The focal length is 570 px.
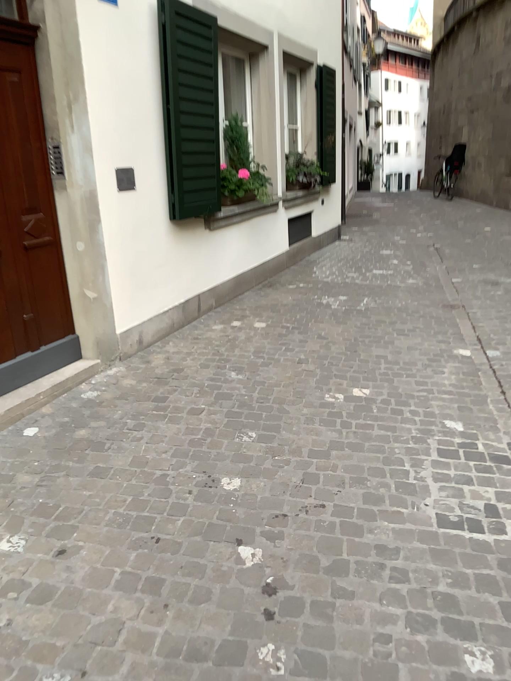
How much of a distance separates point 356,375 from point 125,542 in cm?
199

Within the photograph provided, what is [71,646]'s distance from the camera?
1.73m

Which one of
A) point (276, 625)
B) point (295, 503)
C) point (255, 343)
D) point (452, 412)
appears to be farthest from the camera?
point (255, 343)

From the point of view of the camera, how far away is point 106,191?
366 centimetres

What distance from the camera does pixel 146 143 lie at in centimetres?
393

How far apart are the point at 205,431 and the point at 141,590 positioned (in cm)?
111

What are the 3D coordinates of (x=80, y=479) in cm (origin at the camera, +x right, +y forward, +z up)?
(-80, 256, -63)

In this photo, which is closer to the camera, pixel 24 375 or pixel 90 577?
pixel 90 577

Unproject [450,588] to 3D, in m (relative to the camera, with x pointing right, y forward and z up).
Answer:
(0.66, 1.94, -0.85)

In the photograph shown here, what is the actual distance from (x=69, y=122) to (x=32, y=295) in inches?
41.3

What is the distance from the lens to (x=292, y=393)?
11.2 feet

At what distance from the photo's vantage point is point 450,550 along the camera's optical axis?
2107 mm

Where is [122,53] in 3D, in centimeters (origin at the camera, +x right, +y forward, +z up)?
(-86, 365, 184)

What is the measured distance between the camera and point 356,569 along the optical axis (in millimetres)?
2025

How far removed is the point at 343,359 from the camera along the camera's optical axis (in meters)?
3.95

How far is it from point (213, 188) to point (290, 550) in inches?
136

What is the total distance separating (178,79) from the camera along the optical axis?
409 centimetres

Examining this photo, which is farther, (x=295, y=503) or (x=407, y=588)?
(x=295, y=503)

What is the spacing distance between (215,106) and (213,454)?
10.5ft

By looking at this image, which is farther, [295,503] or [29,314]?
[29,314]

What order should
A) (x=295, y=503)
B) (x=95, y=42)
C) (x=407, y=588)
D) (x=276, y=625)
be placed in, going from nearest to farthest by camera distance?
(x=276, y=625) < (x=407, y=588) < (x=295, y=503) < (x=95, y=42)

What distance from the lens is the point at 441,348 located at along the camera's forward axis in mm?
4180

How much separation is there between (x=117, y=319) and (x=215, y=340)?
0.78 m
